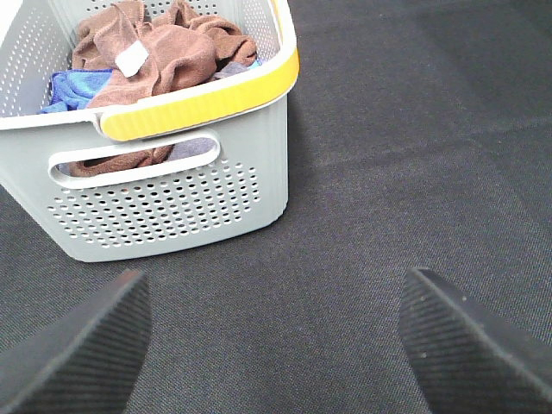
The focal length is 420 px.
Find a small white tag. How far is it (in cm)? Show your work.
Pixel: (134, 60)
Edges: (120, 70), (146, 48)
Apparent span = sqrt((146 - 120)^2 + (70 - 48)^2) = 34 px
Real span ≈ 3.5 cm
Depth = focal length * real span / apparent span = 420 * 3.5 / 34 = 43.2 cm
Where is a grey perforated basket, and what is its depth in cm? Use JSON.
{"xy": [173, 198], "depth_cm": 35.9}
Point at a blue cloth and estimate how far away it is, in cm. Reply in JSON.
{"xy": [73, 86], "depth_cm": 47.4}
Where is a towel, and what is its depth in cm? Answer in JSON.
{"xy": [177, 52], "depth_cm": 49.3}
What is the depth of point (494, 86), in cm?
55.8
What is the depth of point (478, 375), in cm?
8.2
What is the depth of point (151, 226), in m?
0.38
